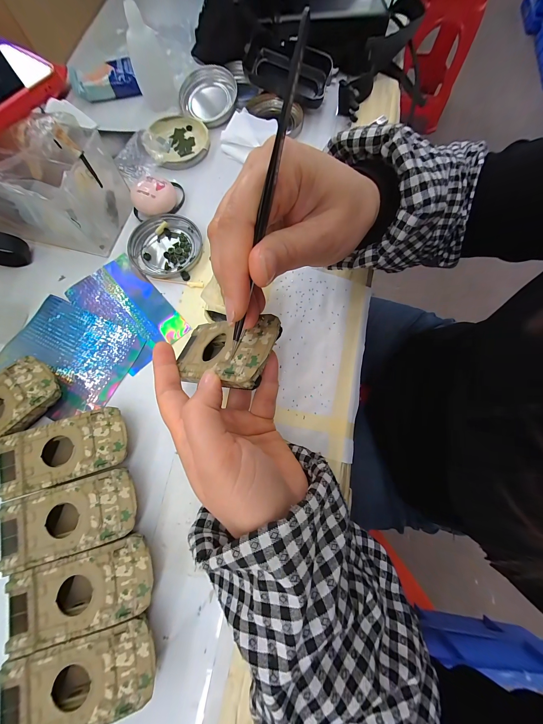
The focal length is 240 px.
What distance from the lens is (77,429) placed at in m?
0.199

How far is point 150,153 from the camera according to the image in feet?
0.964

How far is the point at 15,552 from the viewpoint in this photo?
176mm

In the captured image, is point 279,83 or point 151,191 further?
point 279,83

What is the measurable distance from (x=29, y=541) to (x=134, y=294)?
224mm

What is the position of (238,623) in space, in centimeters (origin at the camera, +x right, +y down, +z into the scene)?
(-1.6, 13.0, 11.8)

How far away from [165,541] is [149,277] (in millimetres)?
256

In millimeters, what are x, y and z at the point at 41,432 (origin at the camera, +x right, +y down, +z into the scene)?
(-192, 59, 198)

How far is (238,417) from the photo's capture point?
0.175m

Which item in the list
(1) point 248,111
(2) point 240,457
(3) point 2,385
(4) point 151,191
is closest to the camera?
(2) point 240,457

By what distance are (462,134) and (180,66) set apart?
2.057 meters

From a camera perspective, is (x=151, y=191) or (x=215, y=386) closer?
(x=215, y=386)

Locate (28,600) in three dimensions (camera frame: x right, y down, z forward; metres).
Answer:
(-0.172, 0.169, 0.169)

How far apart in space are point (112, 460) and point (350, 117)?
0.487 meters

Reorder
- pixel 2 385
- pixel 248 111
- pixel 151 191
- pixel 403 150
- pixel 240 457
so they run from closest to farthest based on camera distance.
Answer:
1. pixel 240 457
2. pixel 403 150
3. pixel 2 385
4. pixel 151 191
5. pixel 248 111

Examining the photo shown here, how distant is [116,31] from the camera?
366mm

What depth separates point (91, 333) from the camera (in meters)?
0.245

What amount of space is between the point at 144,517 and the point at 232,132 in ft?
1.441

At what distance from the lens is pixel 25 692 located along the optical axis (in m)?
0.156

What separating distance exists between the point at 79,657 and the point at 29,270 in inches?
13.71

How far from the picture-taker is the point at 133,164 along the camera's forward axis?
0.288 meters

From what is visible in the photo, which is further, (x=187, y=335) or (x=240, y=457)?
(x=187, y=335)

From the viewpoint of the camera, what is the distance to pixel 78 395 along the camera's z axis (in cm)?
23.0
